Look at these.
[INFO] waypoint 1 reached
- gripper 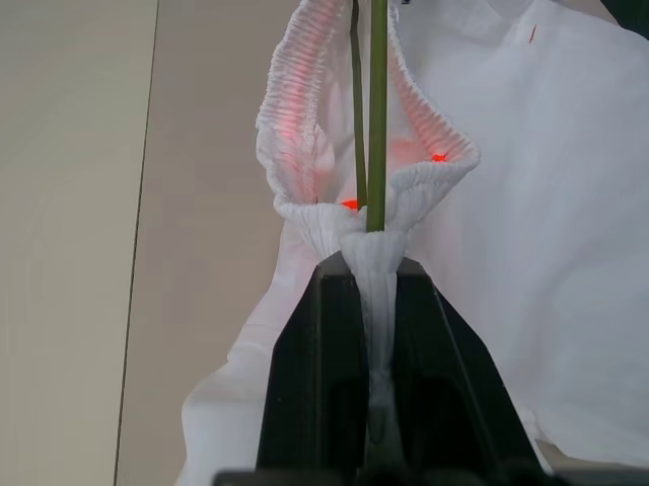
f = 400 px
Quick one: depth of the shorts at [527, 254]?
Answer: 0.215 meters
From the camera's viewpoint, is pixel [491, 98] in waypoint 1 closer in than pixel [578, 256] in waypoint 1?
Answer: No
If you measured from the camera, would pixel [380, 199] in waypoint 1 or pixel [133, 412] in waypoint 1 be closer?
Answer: Pixel [380, 199] in waypoint 1
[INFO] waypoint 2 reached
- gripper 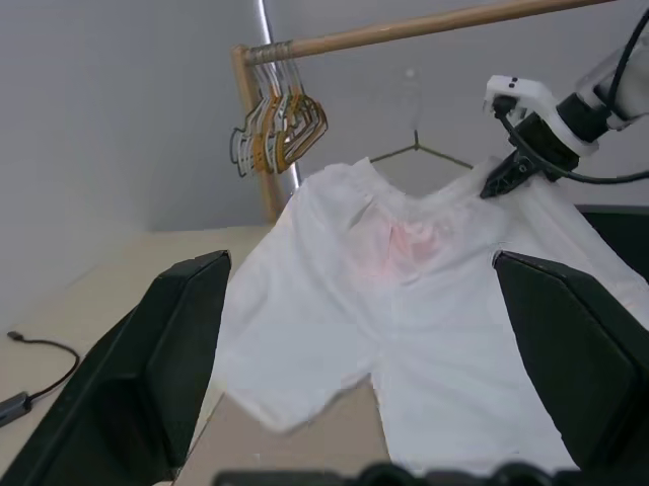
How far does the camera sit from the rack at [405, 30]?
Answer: 0.575 meters
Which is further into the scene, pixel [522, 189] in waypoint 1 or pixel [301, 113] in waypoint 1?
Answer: Pixel [522, 189] in waypoint 1
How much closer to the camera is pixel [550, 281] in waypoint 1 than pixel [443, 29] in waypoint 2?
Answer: 0.339 meters
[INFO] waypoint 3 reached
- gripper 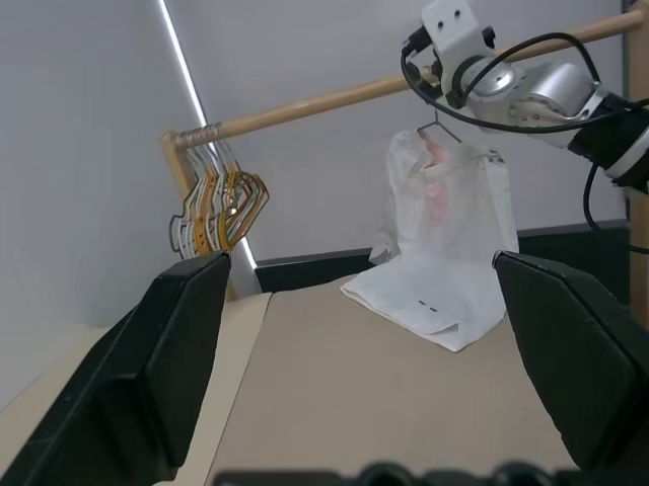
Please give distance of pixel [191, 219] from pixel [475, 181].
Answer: 0.442 meters
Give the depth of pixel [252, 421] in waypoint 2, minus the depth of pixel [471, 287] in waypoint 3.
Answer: -0.220 meters
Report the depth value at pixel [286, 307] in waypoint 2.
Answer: 0.443 meters
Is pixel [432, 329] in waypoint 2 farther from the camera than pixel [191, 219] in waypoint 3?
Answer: No
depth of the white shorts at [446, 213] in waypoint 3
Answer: 0.651 meters
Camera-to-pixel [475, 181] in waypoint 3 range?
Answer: 0.597 meters
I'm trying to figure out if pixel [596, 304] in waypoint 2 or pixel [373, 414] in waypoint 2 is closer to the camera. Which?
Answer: Pixel [596, 304] in waypoint 2
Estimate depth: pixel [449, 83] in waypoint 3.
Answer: 0.405 meters
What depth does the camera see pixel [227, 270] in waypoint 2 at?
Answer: 0.102 meters
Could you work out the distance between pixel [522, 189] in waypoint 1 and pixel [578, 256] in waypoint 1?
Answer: 0.048 meters
